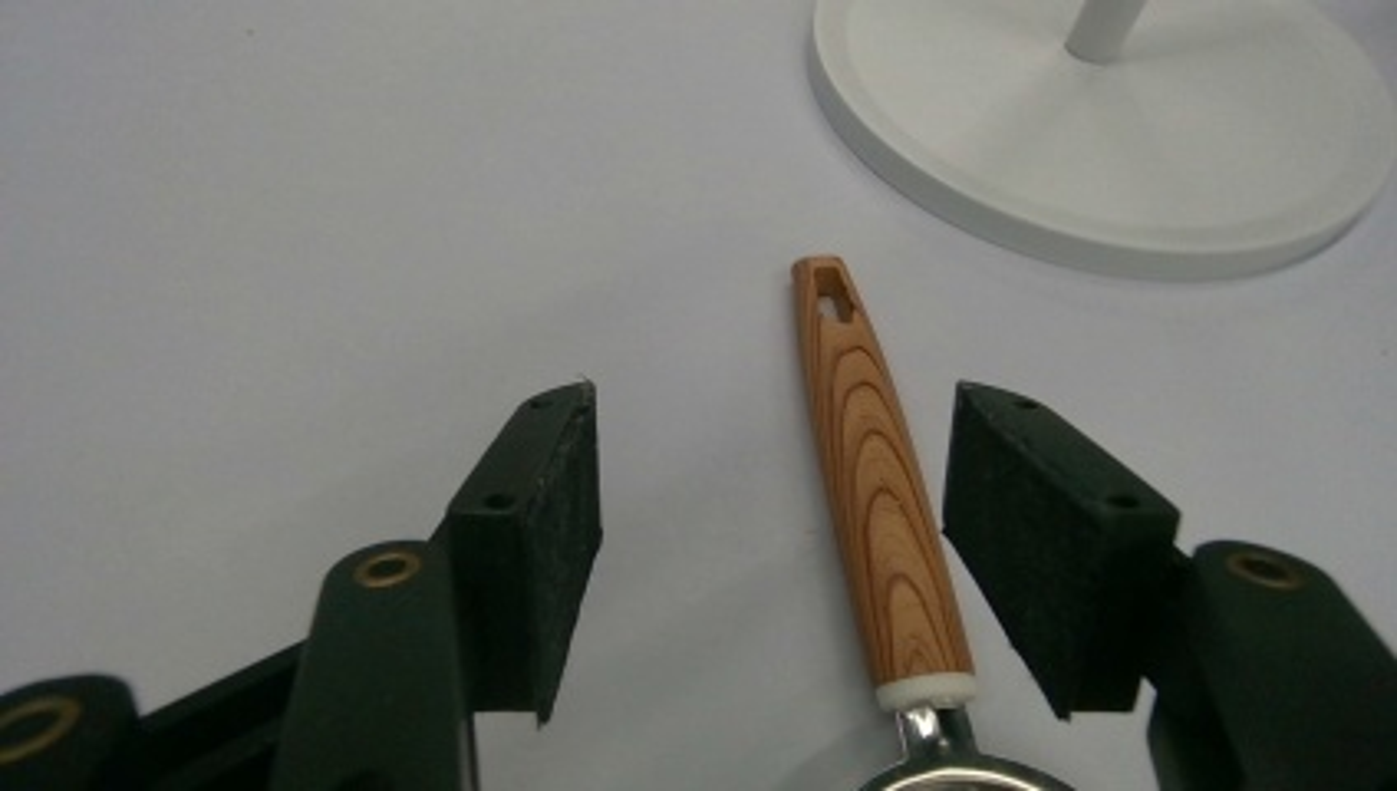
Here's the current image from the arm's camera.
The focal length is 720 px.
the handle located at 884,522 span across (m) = 0.02
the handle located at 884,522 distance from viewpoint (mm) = 150
